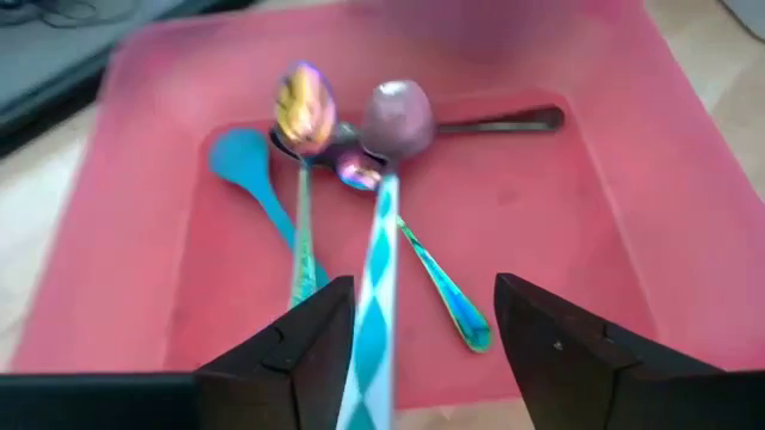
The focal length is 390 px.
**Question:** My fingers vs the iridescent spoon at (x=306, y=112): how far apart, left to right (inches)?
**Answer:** 2.1 inches left

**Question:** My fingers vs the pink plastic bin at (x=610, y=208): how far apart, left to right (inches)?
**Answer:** 4.4 inches right

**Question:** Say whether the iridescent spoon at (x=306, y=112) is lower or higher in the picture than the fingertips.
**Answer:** Higher

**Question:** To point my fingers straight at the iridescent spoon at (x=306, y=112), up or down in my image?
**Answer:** Up

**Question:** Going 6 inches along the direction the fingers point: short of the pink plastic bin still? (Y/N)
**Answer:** N

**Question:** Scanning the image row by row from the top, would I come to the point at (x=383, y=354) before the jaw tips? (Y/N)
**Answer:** N

